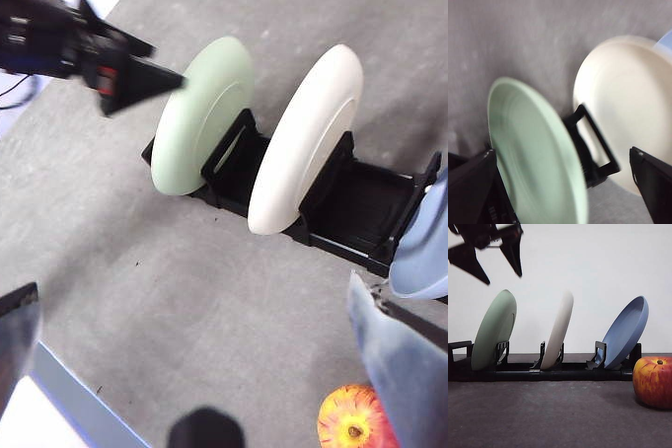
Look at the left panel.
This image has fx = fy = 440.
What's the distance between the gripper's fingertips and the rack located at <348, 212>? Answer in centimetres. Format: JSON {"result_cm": 40}
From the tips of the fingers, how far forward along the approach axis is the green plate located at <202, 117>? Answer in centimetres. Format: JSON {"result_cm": 35}
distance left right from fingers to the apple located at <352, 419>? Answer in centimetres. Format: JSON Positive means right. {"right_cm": 2}
